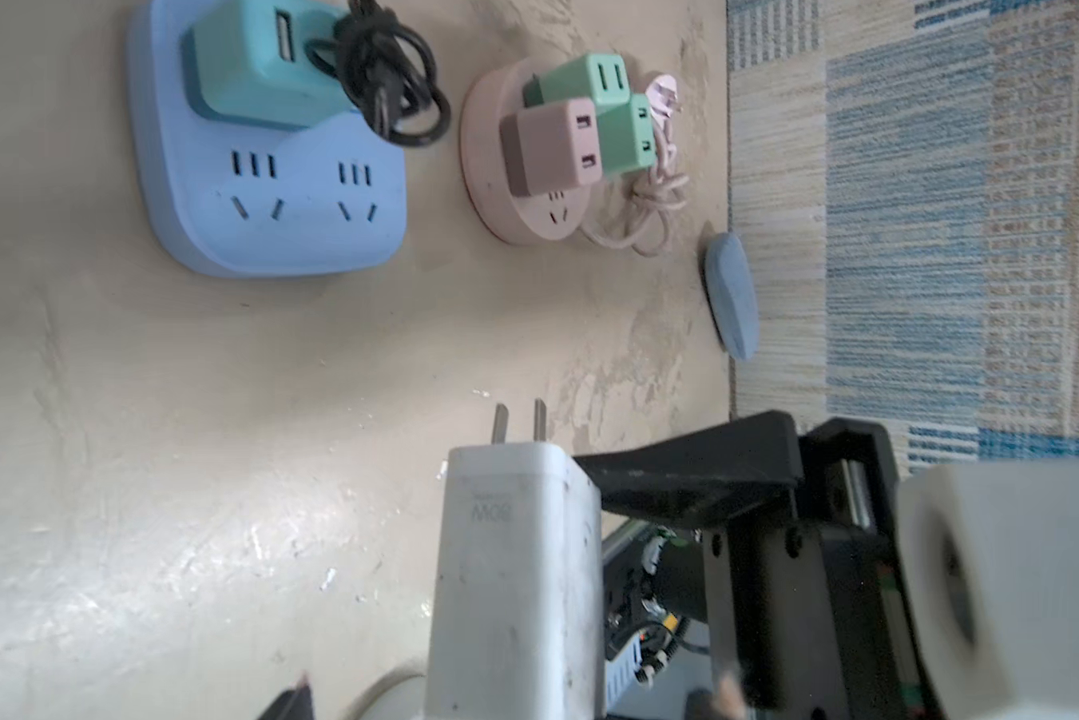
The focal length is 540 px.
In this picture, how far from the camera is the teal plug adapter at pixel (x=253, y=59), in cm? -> 15.7 centimeters.
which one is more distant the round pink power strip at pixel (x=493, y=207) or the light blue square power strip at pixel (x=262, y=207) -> The round pink power strip.
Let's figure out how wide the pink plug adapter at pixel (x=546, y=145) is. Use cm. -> 5.6 centimeters.
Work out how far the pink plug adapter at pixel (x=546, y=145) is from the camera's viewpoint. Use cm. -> 31.0 centimeters.
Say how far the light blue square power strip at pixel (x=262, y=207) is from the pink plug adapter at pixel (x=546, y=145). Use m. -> 0.170 meters.
